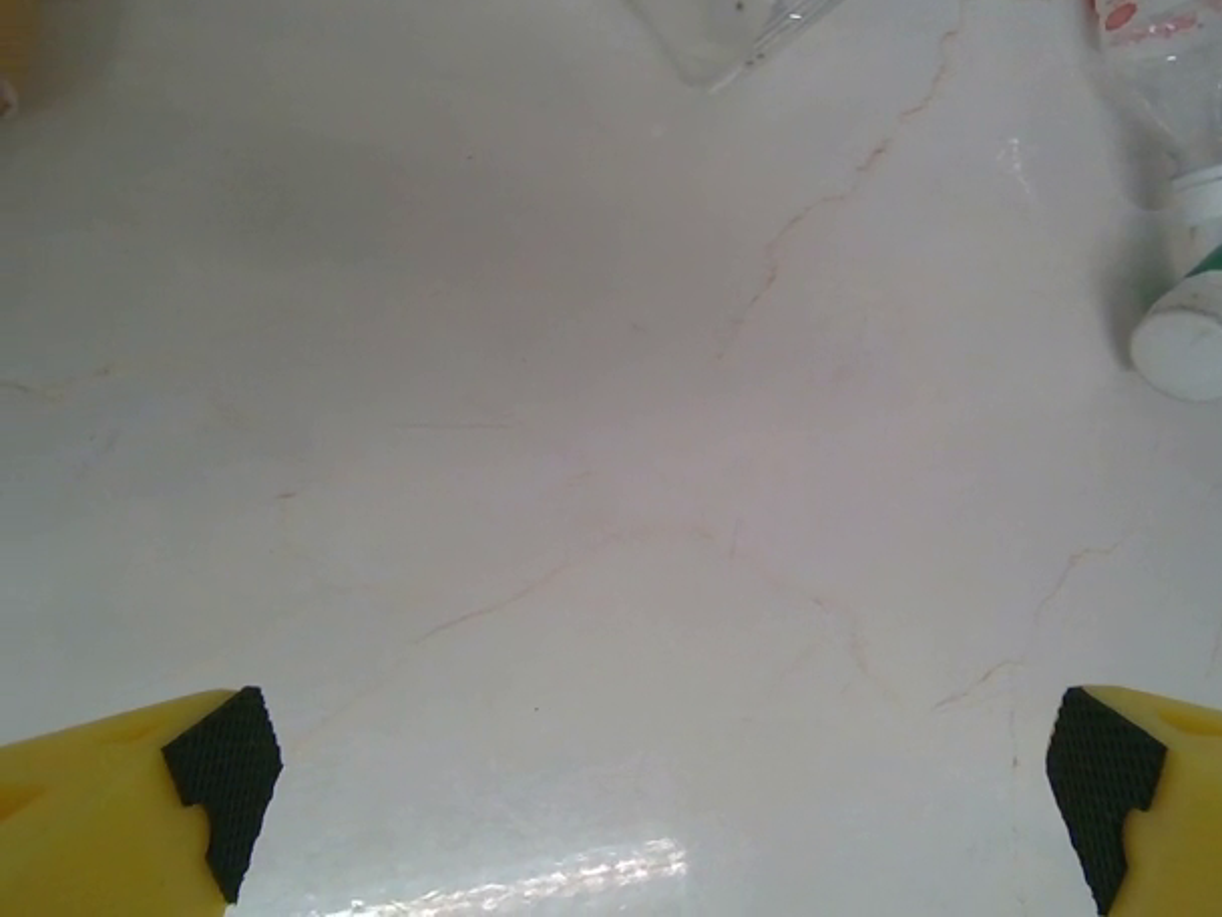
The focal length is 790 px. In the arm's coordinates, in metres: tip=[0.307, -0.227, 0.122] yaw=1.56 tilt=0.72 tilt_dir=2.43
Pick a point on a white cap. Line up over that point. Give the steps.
White cap: pixel (1198, 338)
Going straight down, the gripper lands at: (438, 615)
Error right in the picture: about 0.251 m
Error up in the picture: about 0.080 m
Picture right, in the arm's axes = (cos(yaw), sin(yaw)) = (cos(1.56), sin(1.56)) = (0.011, 1.000)
Picture up, in the arm's axes = (-sin(yaw), cos(yaw)) = (-1.000, 0.011)
Move = error right * picture right + error up * picture up = 0.251 * (0.011, 1.000) + 0.080 * (-1.000, 0.011) = (-0.077, 0.252) m
Target = tip + move = (0.307, -0.227) + (-0.077, 0.252) = (0.230, 0.025) m
Distance to move = sqrt((-0.077)^2 + 0.252^2) = 0.264 m
Already lined up (within 0.02 m)? 0.264 >= 0.02, so no
